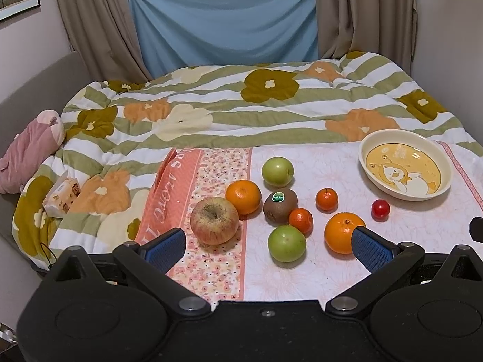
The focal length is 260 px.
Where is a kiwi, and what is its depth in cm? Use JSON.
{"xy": [281, 201], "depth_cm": 39.7}
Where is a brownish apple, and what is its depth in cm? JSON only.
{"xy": [214, 218], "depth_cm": 35.8}
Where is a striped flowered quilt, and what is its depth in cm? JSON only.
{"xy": [124, 128], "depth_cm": 100.1}
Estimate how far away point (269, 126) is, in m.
0.951
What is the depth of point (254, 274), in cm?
34.8
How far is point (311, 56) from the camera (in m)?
1.613
